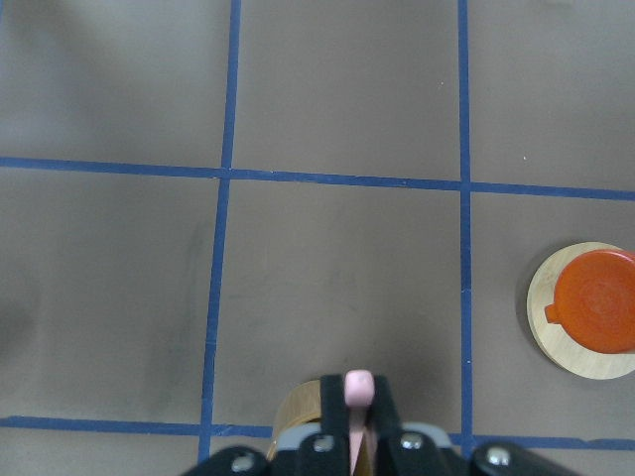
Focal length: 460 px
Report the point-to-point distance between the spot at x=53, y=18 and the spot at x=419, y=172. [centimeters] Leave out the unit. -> 40.1
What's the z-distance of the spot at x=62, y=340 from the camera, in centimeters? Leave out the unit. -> 42.0
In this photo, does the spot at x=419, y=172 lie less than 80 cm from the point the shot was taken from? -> Yes
